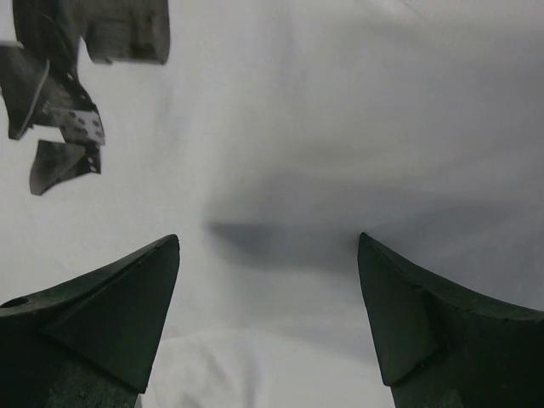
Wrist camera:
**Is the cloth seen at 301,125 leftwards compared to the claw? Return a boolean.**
false

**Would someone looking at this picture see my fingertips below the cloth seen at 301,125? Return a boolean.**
true

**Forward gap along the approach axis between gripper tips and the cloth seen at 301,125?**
about 3.1 centimetres

